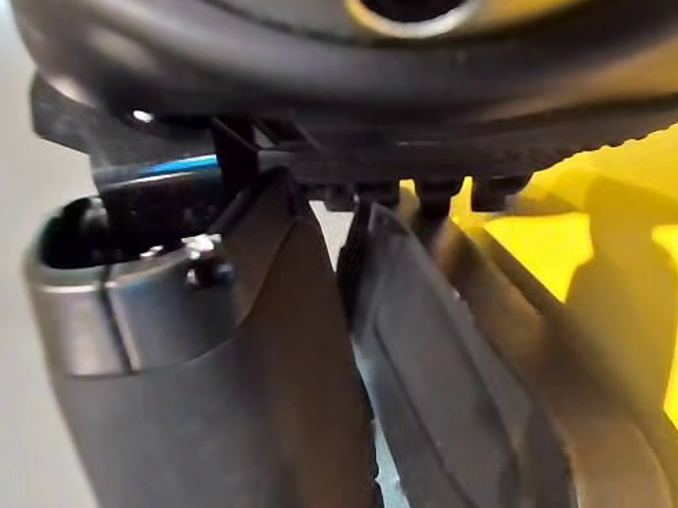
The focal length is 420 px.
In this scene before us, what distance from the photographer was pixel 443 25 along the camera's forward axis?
0.148ft

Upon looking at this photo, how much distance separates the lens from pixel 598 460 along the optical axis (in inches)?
2.78

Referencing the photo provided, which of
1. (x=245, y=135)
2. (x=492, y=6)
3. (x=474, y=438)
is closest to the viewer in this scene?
(x=492, y=6)

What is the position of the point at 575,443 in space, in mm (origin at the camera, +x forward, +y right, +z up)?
(71, 42, -34)

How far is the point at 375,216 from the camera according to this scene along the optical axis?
0.389ft

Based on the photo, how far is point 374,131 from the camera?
62 mm

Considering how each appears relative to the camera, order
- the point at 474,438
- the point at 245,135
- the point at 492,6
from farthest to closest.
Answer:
the point at 474,438 > the point at 245,135 > the point at 492,6

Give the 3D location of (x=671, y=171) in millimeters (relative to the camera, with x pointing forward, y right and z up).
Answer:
(108, 92, 23)

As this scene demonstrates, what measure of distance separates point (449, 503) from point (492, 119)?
10.2cm

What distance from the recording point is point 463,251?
0.106 m

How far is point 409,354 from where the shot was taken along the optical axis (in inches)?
4.54

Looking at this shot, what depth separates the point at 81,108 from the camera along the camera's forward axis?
61 millimetres

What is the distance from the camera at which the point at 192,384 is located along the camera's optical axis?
0.049 m

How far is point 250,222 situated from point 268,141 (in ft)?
0.074

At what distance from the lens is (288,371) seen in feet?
0.195

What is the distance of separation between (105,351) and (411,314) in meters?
0.080

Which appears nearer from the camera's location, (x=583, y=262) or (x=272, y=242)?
(x=272, y=242)

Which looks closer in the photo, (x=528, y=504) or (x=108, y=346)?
(x=108, y=346)

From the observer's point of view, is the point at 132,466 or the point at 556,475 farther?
the point at 556,475

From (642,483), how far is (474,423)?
0.036m

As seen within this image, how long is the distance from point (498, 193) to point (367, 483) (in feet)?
0.241

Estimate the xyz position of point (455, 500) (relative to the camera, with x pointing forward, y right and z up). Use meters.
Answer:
(0.108, 0.031, -0.065)

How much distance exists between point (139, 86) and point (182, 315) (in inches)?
1.19
